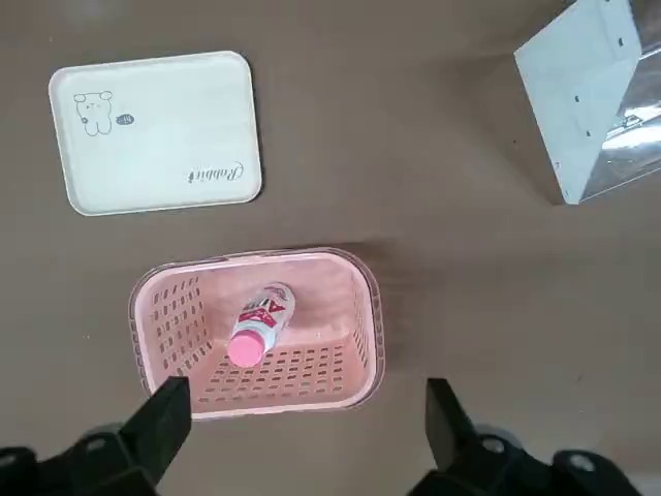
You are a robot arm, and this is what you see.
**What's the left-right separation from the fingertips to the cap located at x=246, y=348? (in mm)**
It comes to 91 mm left.

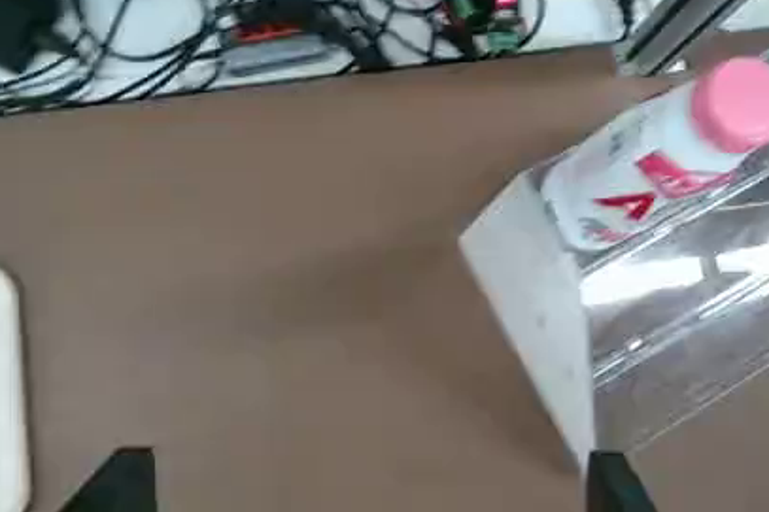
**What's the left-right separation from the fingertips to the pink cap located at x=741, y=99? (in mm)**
It comes to 144 mm right.

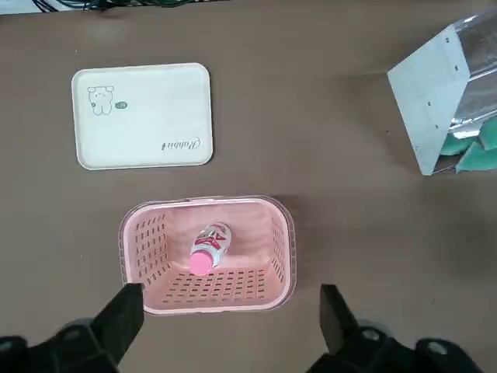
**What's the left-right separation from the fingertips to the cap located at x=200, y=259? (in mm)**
It comes to 75 mm left.

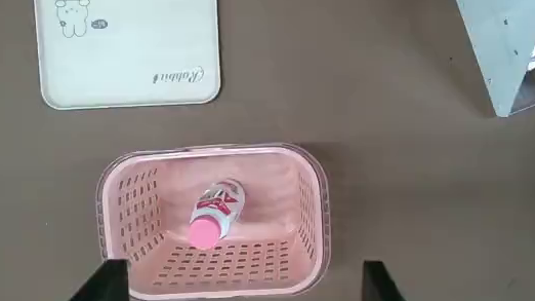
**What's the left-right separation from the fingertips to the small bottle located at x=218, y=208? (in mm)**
It comes to 63 mm left.

